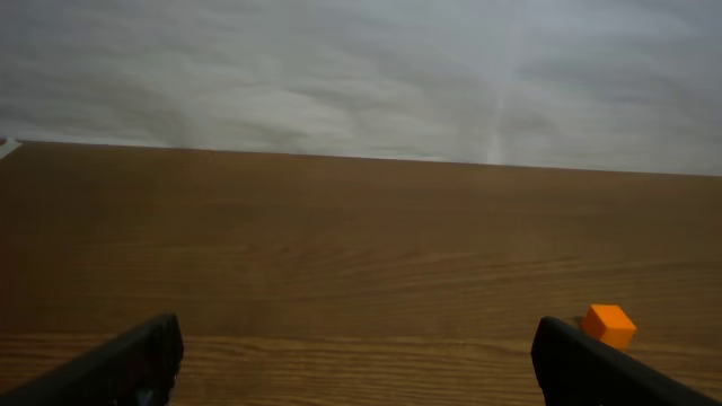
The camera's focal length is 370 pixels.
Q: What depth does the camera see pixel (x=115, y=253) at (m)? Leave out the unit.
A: 0.384
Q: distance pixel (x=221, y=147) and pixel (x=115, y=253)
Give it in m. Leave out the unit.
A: 0.288
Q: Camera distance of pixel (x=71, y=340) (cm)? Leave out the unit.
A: 29.1
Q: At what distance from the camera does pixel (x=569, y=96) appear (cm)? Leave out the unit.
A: 59.6
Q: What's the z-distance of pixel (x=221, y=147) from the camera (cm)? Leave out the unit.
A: 62.8
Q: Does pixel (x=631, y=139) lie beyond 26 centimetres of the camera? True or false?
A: True
